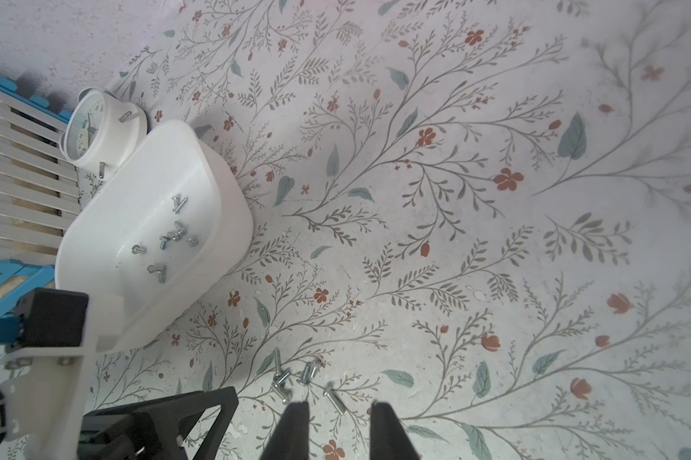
> Compute the distance between the fingertips and the box located at <217, 202>. Answer in millimeters.
225
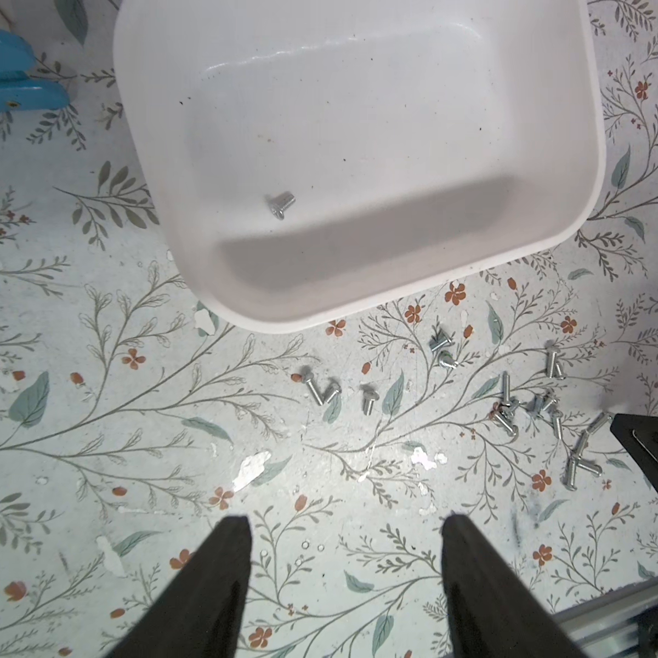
> Compute the distance between the fingertips and the storage box located at <392, 113>. Answer in millimeters.
233
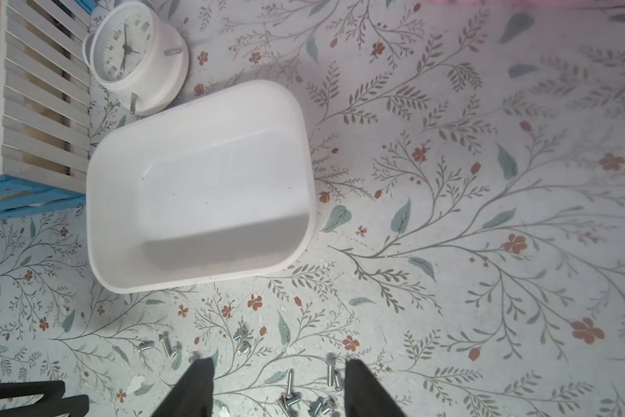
> Compute the distance between the fingertips and the white storage box located at <198, 181>. Answer in millimeters.
263
